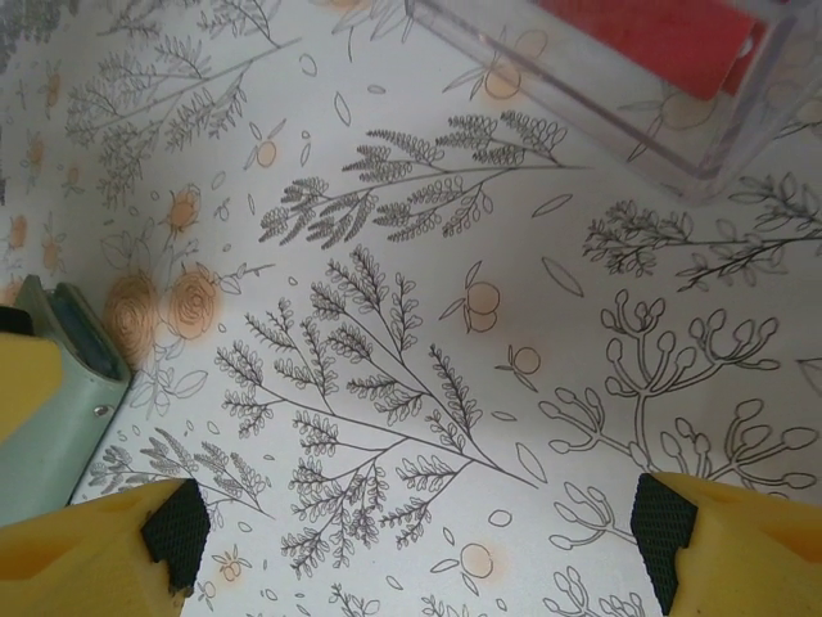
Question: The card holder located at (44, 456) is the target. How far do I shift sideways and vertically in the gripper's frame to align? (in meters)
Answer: 0.157 m left, 0.074 m down

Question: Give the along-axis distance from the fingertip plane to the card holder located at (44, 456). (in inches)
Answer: 3.8 in

